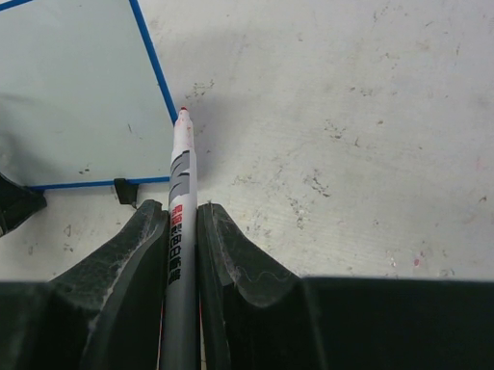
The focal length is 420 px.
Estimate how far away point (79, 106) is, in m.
0.43
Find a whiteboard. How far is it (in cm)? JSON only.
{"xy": [47, 61], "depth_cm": 41.1}
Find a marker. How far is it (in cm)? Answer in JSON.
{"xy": [180, 311], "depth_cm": 10.4}
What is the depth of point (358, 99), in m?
0.41
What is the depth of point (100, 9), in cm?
36.4
